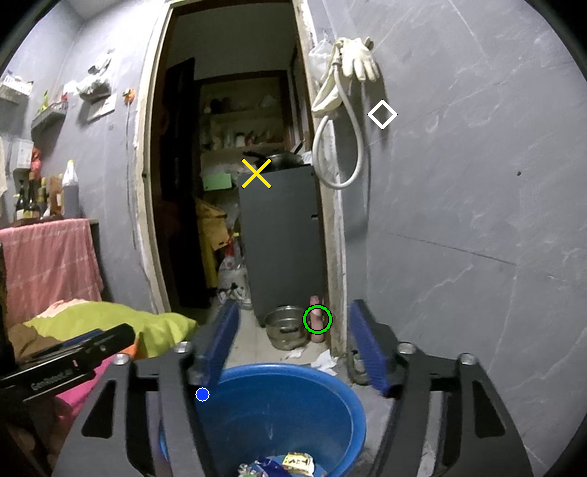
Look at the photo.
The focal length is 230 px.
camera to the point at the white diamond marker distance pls 54.8 centimetres
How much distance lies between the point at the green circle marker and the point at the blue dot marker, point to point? 101.9 centimetres
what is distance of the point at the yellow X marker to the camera 109.0 centimetres
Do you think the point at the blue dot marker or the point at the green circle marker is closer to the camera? The point at the blue dot marker
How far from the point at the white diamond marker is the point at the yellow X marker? 70.4 centimetres
